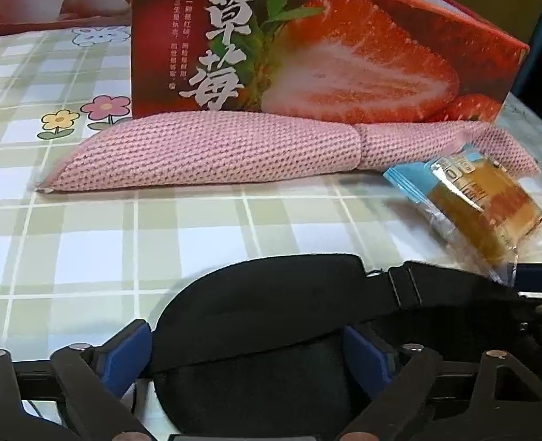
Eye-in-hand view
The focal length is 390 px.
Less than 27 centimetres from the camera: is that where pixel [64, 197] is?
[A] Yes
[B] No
[A]
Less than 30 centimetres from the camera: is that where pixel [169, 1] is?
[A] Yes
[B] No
[A]
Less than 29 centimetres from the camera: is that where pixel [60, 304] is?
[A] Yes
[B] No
[A]
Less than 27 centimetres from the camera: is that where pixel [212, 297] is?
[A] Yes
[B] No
[A]
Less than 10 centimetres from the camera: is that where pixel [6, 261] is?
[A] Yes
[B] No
[B]
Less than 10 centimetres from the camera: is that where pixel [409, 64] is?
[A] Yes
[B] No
[B]
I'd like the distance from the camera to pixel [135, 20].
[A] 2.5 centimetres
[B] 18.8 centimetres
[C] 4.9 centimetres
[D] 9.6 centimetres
[B]
